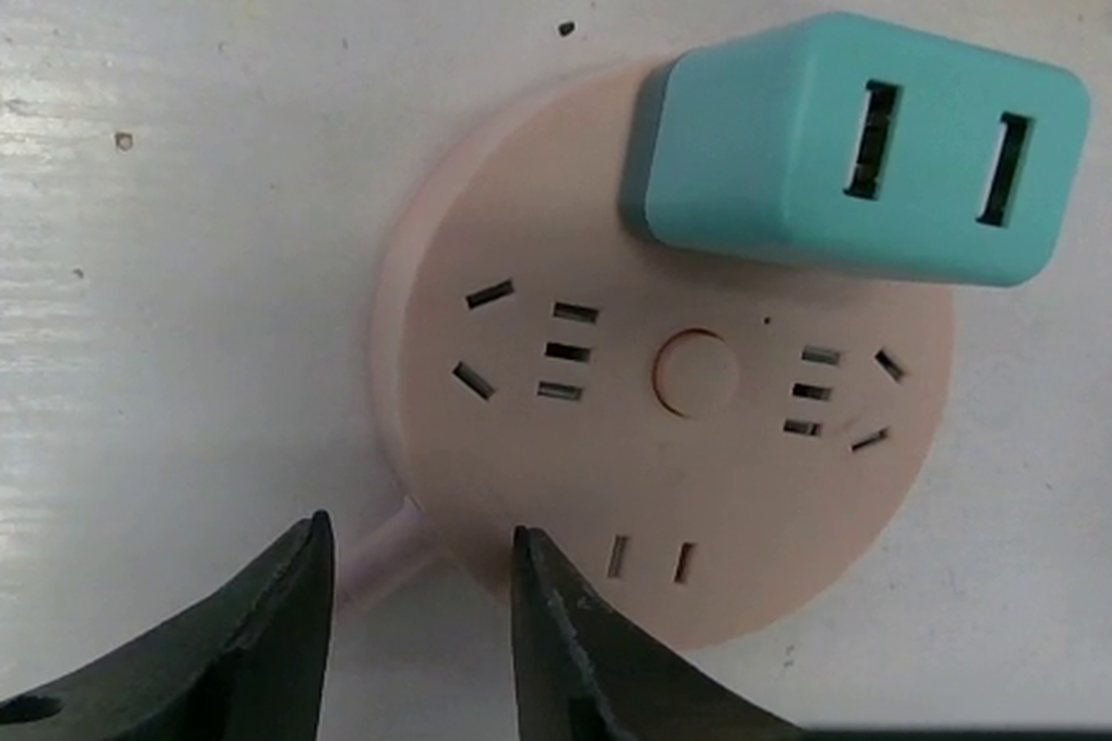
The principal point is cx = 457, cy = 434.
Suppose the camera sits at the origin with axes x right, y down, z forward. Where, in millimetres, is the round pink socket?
(35, -11, 150)
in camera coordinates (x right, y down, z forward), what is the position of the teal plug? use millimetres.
(45, -32, 102)
